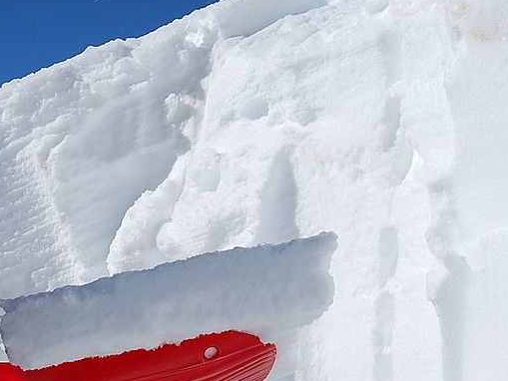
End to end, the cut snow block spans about 25.6 centimetres.
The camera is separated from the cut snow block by 67.8 centimetres.
